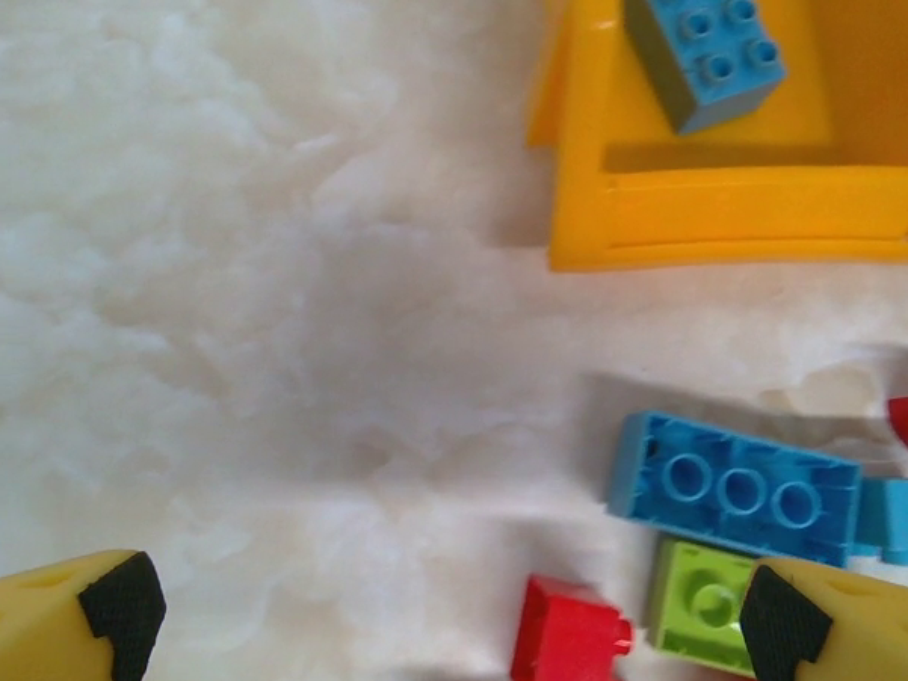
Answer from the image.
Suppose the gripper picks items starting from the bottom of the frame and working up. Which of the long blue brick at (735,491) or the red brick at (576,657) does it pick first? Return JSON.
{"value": "the red brick"}
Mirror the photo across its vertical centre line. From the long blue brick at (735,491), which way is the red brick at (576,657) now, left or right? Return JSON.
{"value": "right"}
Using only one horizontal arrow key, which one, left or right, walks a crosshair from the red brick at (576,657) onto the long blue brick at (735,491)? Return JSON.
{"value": "right"}
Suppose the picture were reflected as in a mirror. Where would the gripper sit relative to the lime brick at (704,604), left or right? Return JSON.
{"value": "right"}
